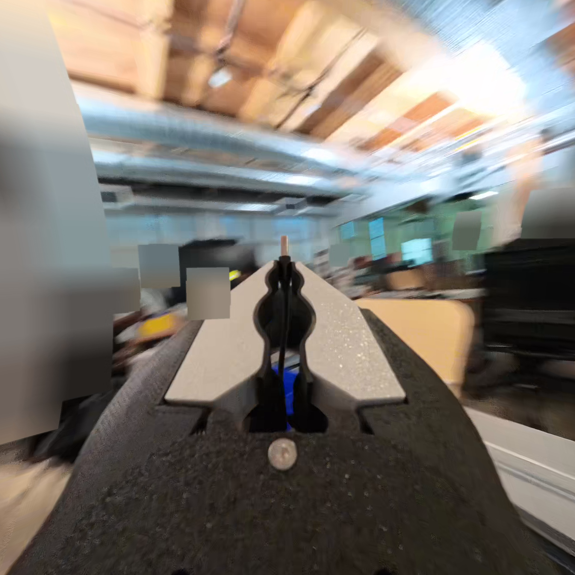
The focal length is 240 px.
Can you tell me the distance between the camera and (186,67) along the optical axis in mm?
2597

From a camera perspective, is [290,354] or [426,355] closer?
[426,355]

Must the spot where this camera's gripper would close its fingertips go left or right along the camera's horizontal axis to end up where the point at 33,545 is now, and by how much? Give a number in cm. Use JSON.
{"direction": "left", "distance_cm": 4.3}

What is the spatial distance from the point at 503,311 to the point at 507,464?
146.3cm

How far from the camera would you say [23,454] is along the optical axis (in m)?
1.020

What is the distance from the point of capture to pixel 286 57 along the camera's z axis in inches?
102.11

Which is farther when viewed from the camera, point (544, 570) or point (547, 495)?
point (547, 495)

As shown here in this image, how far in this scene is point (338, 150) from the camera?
397.5 centimetres

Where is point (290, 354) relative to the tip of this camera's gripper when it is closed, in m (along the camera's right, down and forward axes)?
(0.016, 0.370, 1.133)

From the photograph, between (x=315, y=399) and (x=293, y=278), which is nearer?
(x=315, y=399)

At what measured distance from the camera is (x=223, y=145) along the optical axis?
303.9 cm

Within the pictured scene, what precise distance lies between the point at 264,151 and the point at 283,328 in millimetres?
3706

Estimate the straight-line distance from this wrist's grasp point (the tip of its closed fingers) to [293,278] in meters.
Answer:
0.028

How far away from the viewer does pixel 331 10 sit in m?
1.688

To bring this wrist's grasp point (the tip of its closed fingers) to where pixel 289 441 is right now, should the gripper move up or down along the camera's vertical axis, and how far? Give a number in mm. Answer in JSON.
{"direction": "down", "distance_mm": 48}

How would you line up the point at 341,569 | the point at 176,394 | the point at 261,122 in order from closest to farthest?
the point at 341,569 < the point at 176,394 < the point at 261,122

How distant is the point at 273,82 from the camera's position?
9.494ft

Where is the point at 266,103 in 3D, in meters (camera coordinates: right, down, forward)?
(-0.275, -2.463, 3.229)

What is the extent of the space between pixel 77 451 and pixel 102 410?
303 millimetres

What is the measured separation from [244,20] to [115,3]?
3.392 feet

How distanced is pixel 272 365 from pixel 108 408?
39.92 inches

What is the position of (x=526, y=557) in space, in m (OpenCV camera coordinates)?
(0.040, 0.045, 0.040)

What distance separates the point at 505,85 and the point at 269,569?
364.2 cm

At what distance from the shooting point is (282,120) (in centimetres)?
365.3

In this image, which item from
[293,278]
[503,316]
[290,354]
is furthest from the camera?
[503,316]

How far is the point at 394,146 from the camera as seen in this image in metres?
4.650

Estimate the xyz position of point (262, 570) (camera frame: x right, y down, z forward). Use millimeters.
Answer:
(-4, 43, 37)
